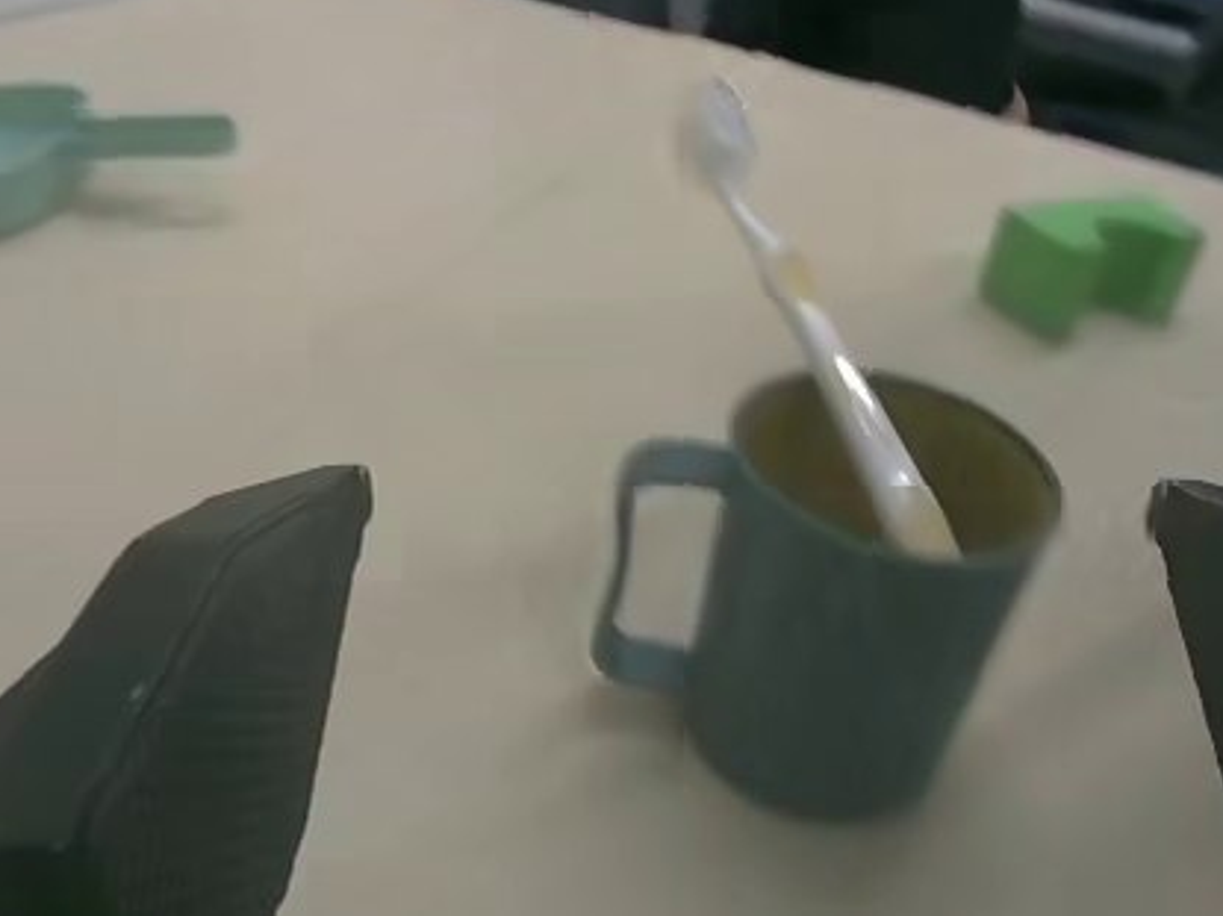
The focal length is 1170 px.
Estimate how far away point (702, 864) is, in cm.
26.7
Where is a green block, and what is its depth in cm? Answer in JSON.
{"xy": [1118, 254], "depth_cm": 56.3}
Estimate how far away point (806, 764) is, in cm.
27.7
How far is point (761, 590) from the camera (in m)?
0.269
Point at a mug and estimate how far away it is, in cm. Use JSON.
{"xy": [823, 681], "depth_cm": 26.9}
